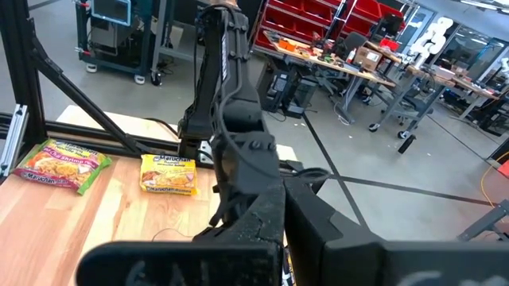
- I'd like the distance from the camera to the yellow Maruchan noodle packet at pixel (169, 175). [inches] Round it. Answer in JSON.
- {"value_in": 25}
